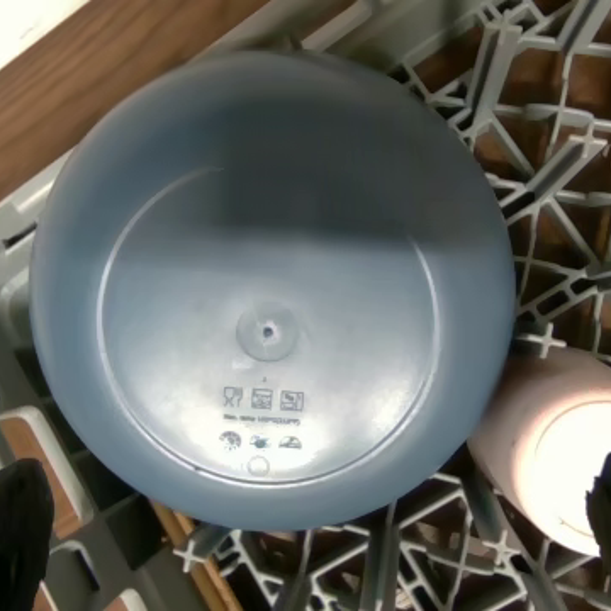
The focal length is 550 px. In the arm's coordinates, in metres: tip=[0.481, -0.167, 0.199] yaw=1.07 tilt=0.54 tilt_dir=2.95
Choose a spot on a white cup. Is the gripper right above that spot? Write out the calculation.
White cup: at (572, 413)
Spot straight below the gripper: (365, 424)
Offset right in the image: about 0.068 m
Offset up in the image: about 0.007 m
Image right, in the arm's axes = (cos(yaw), sin(yaw)) = (cos(1.07), sin(1.07)) = (0.480, 0.877)
Image up, in the arm's axes = (-sin(yaw), cos(yaw)) = (-0.877, 0.480)
Move = offset right * image right + offset up * image up = 0.068 * (0.480, 0.877) + 0.007 * (-0.877, 0.480) = (0.027, 0.063) m
New position = tip + move = (0.481, -0.167) + (0.027, 0.063) = (0.508, -0.104) m
Length of the move = sqrt(0.027^2 + 0.063^2) = 0.069 m
Lined up (within 0.02 m)? 0.069 >= 0.02, so no
